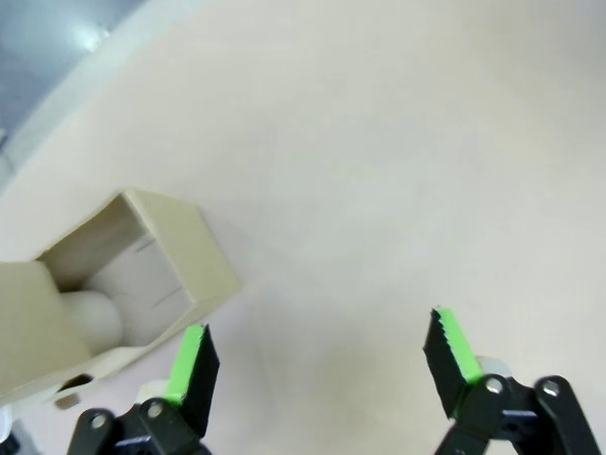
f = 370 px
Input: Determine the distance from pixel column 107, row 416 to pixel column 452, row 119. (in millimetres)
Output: 291 millimetres
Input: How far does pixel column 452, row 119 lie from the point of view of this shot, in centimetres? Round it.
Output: 27 centimetres
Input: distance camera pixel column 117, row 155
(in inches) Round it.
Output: 12 inches
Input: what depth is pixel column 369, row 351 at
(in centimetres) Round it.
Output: 27 centimetres
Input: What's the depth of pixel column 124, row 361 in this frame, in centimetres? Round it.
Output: 20 centimetres
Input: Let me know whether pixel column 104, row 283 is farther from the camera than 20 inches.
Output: no
